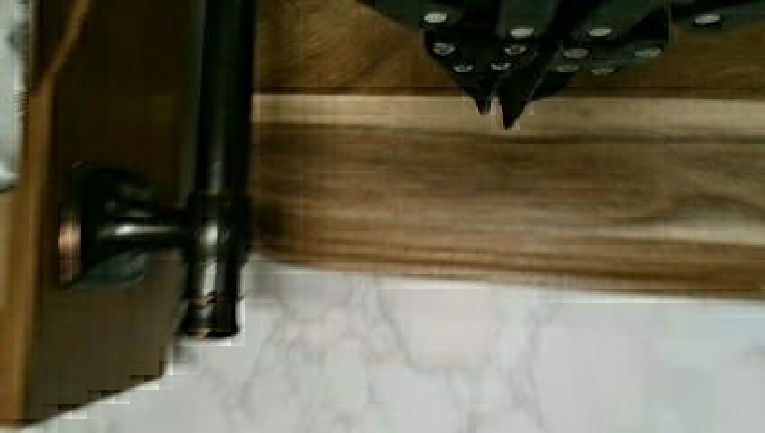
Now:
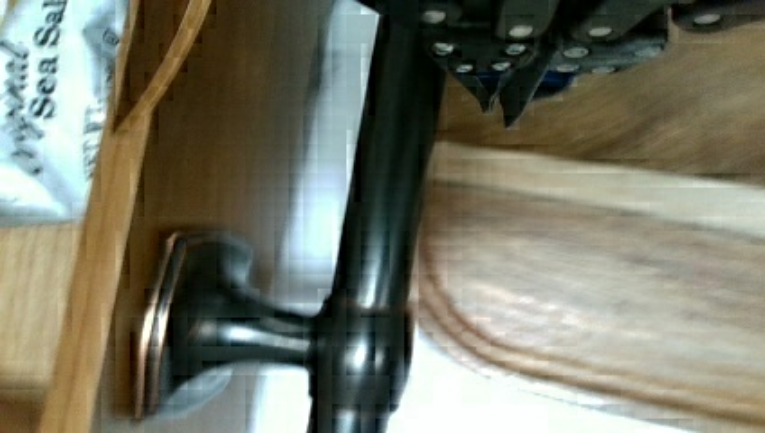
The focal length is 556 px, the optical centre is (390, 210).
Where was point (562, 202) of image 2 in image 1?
[325, 125]
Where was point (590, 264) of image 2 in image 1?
[348, 166]
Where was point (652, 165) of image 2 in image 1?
[383, 90]
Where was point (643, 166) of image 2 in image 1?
[377, 92]
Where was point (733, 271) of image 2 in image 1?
[442, 157]
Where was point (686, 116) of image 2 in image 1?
[403, 51]
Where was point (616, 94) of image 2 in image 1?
[355, 42]
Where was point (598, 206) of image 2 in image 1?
[349, 124]
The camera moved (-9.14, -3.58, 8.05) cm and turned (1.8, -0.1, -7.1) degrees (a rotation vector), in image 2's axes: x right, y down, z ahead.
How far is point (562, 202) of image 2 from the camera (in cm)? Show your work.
Same point in image 1: (325, 125)
Lens distortion: small
Corrected for the turn = (325, 125) rotated by (-1.8, 0.1, 7.1) degrees = (336, 135)
Disparity in x = 336 - 562 = -226 px
Pixels from centre = 336 - 390 = -54 px
Depth = (focal length * move right - pixels from centre * move ahead) / disparity = (556 * (-9.14) - (-54) * 8.05) / (-226) = (-5081.84 - (-434.7)) / (-226) = -4647.14 / (-226) = 20.6 cm
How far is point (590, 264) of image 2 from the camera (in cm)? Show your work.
Same point in image 1: (348, 166)
Lens distortion: small
Corrected for the turn = (348, 166) rotated by (-1.8, 0.1, 7.1) degrees = (354, 179)
Disparity in x = 354 - 590 = -236 px
Pixels from centre = 354 - 390 = -36 px
Depth = (focal length * move right - pixels from centre * move ahead) / disparity = (556 * (-9.14) - (-36) * 8.05) / (-236) = (-5081.84 - (-289.8)) / (-236) = -4792.04 / (-236) = 20.3 cm
